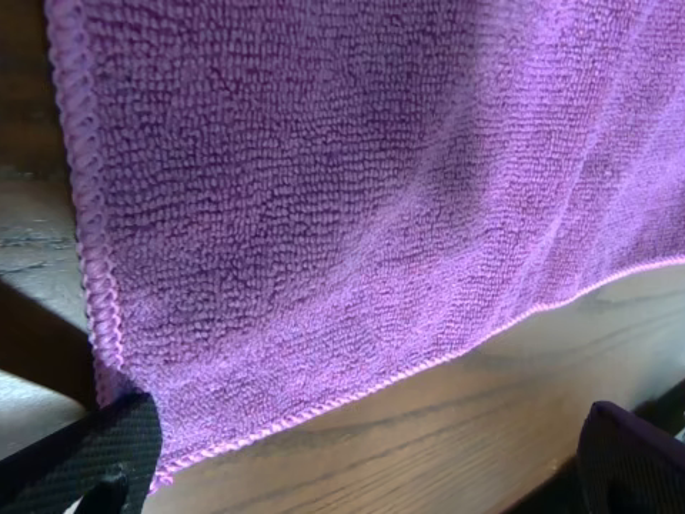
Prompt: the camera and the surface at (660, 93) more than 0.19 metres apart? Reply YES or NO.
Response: NO

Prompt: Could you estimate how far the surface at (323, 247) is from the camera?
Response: It's roughly 9.4 centimetres from the lens.

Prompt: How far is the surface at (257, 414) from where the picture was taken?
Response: Roughly 10.7 centimetres.

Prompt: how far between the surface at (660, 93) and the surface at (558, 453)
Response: I'd say 24.6 centimetres.

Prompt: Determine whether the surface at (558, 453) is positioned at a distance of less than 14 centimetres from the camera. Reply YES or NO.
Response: NO

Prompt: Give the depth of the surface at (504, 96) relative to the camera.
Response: 10.6 centimetres, roughly.

